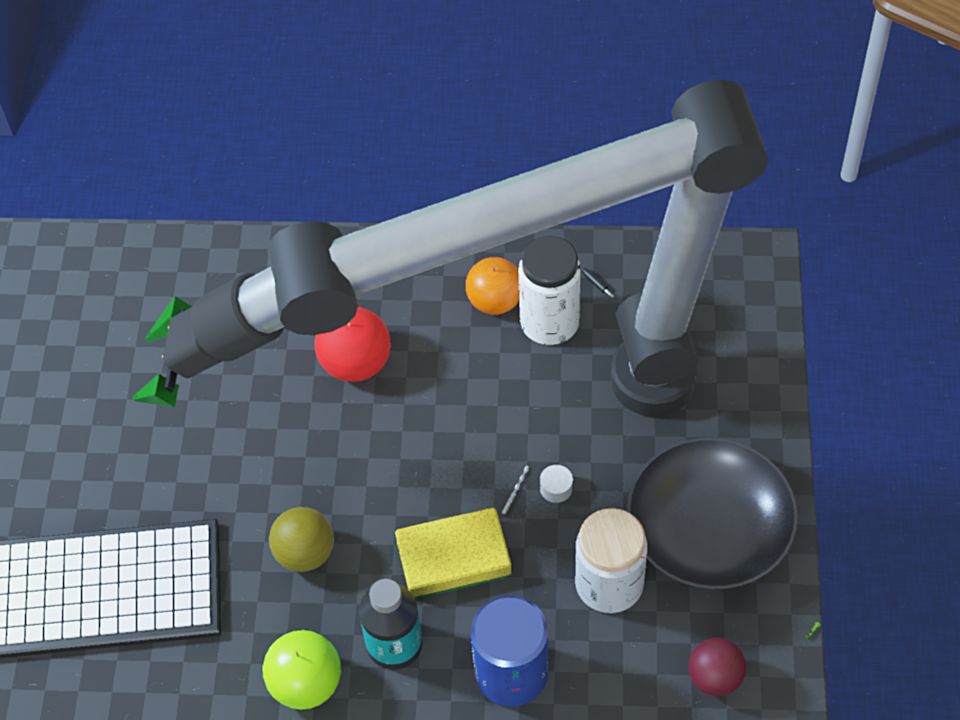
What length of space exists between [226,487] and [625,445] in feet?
1.42

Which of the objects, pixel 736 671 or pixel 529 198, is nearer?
pixel 529 198

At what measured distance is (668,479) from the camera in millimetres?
1947

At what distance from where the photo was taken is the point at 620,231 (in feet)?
7.01

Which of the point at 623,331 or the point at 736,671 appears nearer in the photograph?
the point at 736,671

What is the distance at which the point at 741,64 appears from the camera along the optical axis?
3425 mm

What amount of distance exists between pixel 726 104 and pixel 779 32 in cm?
188.3

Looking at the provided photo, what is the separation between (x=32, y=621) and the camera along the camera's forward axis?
1.88 metres

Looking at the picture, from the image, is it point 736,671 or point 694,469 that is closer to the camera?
point 736,671

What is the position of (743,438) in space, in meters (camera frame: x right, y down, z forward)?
(0.285, 0.085, 1.986)

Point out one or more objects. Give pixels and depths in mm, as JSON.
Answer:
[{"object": "bottle", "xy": [391, 625], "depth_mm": 1782}, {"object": "can", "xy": [510, 650], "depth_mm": 1748}]

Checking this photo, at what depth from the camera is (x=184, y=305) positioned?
180.1 centimetres

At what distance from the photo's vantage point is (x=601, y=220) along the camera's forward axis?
3.25m

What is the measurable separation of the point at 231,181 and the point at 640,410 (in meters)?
1.51

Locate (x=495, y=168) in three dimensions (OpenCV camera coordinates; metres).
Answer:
(0.028, -0.346, 3.317)

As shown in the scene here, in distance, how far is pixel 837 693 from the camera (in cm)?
276.9

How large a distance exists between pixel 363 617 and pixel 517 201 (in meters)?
0.45

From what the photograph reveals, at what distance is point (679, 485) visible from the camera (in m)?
1.95
